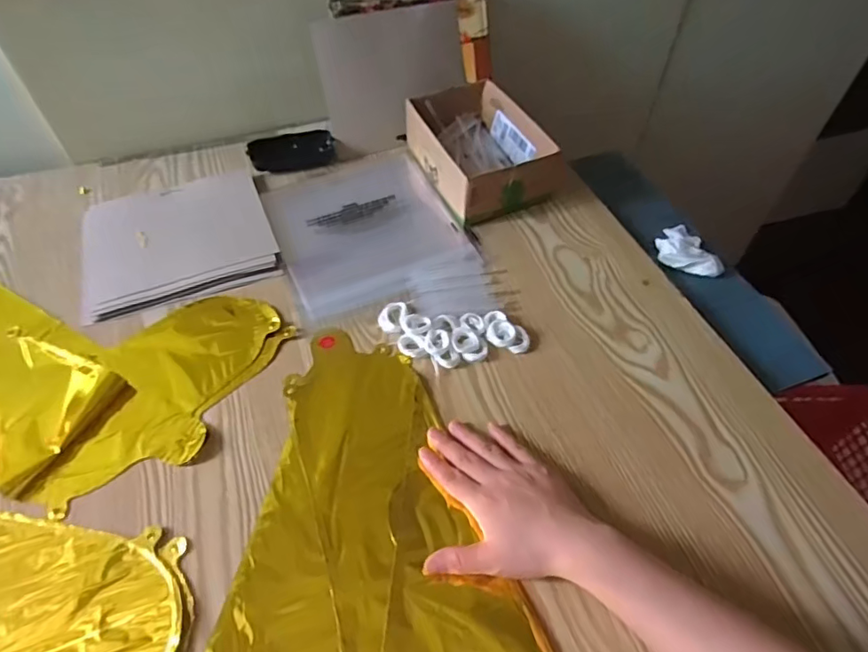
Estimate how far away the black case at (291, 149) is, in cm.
70.7
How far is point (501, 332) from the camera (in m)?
0.518
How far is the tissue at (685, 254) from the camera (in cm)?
61.4
